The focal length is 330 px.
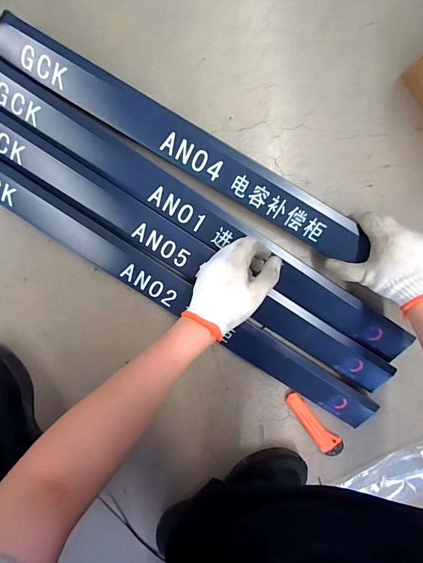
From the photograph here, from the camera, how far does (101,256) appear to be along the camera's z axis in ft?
1.750

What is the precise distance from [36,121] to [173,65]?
8.73 inches

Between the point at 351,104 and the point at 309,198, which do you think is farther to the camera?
the point at 351,104

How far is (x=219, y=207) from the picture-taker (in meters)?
0.512

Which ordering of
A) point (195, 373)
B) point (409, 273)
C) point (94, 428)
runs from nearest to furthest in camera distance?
point (94, 428)
point (409, 273)
point (195, 373)

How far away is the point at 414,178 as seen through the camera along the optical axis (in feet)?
1.810

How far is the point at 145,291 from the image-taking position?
0.525 metres

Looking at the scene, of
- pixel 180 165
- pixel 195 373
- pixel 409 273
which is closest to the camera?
pixel 409 273

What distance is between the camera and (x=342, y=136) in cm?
54.7

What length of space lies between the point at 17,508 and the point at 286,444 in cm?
46.0

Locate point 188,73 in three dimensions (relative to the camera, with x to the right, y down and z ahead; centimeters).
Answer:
(-3.7, -31.3, 51.9)

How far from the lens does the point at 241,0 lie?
51.8cm

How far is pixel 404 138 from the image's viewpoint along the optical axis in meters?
0.549

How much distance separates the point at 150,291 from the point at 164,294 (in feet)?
0.076

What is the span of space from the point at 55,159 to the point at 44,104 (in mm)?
75

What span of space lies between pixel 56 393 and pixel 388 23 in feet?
2.586

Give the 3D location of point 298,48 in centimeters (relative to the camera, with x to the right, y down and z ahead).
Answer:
(13.0, -35.1, 52.8)

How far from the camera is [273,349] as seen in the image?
0.547 m

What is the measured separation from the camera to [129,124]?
1.618 ft

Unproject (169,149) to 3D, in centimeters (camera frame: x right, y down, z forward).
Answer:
(-6.3, -19.1, 49.4)

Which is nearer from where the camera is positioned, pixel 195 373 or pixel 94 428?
pixel 94 428

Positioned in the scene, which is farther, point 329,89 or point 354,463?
point 354,463

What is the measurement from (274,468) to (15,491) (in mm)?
423
